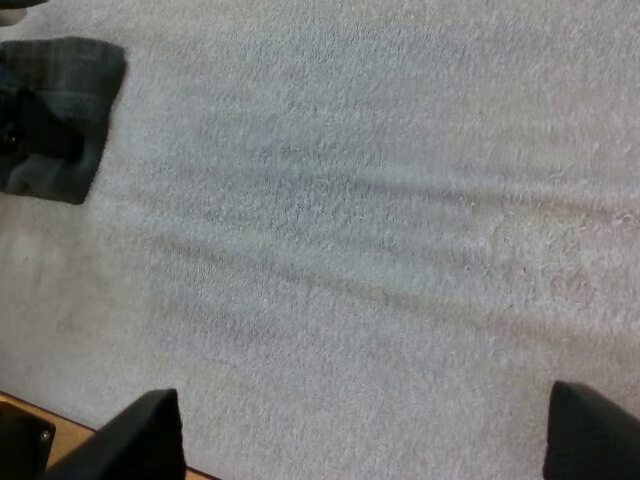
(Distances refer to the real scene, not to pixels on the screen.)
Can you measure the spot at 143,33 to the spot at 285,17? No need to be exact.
15 centimetres
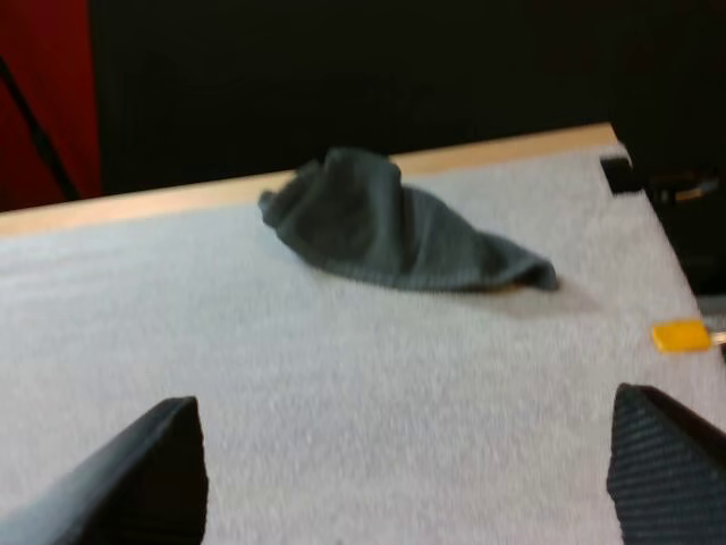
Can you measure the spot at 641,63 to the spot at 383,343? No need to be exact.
72 centimetres
